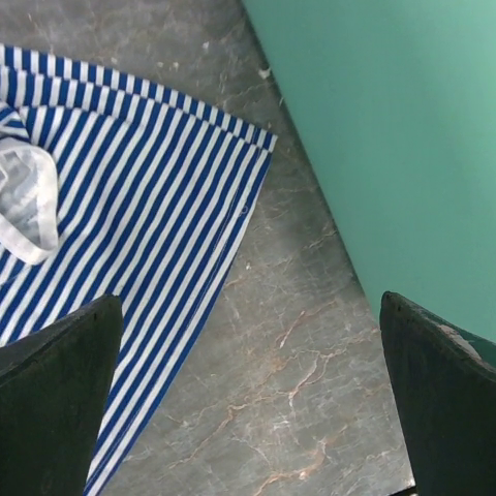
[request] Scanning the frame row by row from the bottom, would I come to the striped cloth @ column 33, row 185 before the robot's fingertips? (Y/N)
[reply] N.
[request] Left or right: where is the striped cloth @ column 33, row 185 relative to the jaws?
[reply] Left.
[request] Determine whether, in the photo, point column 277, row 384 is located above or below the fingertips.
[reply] Below.
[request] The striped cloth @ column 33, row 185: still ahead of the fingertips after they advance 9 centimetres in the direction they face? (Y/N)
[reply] Y
